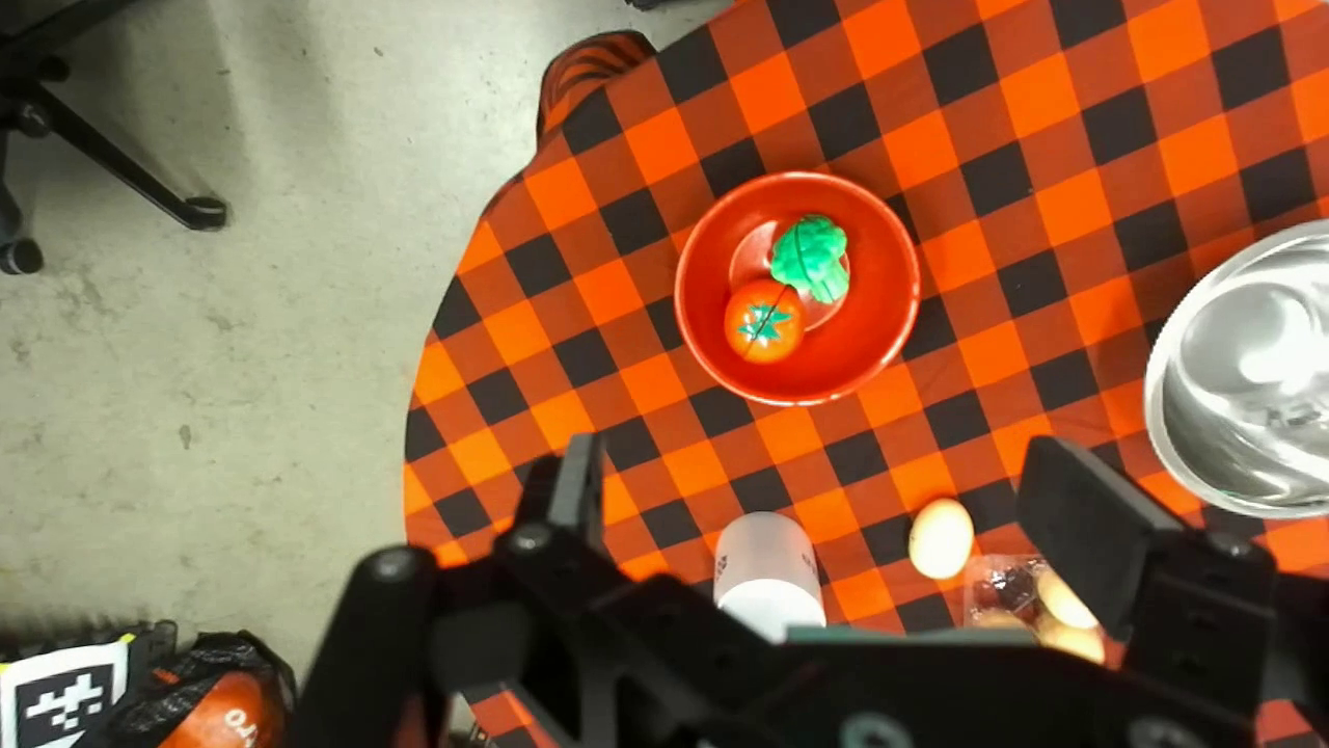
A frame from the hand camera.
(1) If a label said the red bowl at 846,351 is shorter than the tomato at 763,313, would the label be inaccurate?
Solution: yes
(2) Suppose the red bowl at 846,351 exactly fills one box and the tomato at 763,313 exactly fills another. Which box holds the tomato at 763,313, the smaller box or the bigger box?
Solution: the smaller box
